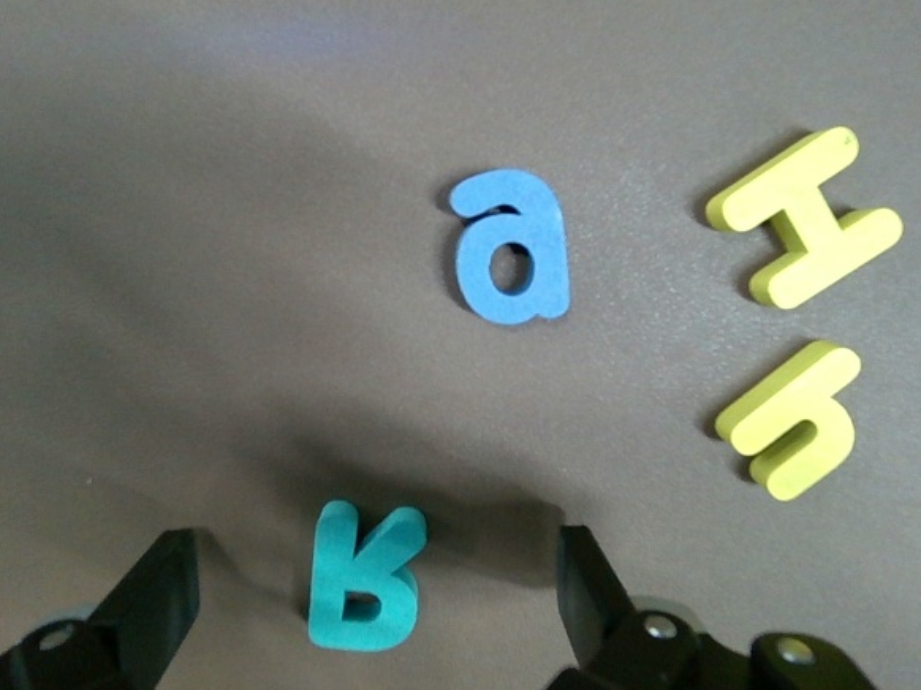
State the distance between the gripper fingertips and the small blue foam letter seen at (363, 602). Looks like 1.8 centimeters.
